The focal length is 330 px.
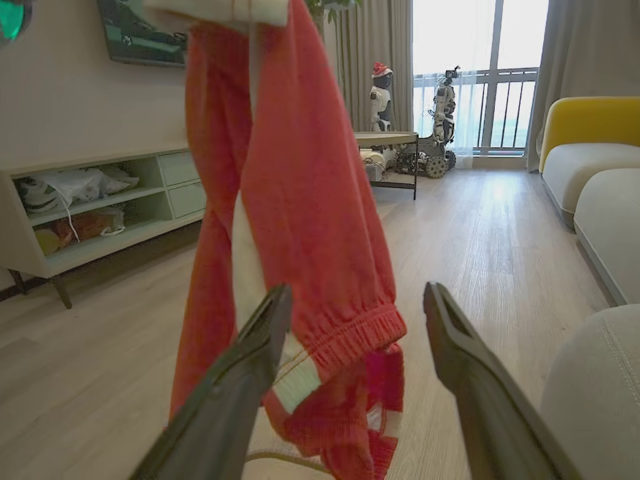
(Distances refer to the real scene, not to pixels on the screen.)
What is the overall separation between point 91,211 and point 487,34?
11.908 feet

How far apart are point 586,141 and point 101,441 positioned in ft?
10.171

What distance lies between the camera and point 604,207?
3.526ft

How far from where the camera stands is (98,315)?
124.6 centimetres

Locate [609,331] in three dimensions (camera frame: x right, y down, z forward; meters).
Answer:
(0.369, 0.117, 0.383)

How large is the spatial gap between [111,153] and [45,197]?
0.305m

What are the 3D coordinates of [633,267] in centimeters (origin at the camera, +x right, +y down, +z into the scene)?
(82.6, 7.2, 78.3)

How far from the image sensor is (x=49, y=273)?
1.279 meters

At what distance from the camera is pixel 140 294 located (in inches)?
54.20

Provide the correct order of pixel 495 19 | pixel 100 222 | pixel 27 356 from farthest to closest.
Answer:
pixel 495 19, pixel 100 222, pixel 27 356

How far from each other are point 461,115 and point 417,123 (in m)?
0.470

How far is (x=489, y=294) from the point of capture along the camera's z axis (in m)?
1.107

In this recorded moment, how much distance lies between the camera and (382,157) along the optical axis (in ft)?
11.026

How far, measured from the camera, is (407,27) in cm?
316.9

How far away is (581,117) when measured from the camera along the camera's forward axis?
2.238 m

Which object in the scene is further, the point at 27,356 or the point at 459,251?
the point at 459,251

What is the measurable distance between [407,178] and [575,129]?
140.8cm

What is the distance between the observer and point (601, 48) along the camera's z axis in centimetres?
257.4

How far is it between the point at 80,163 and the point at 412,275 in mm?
1357

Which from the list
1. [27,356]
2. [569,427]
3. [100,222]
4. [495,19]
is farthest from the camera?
[495,19]

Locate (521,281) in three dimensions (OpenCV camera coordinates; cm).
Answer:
(74.8, 15.6, 116.4)

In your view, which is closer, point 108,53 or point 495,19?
point 108,53

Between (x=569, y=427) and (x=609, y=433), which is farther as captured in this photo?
(x=569, y=427)
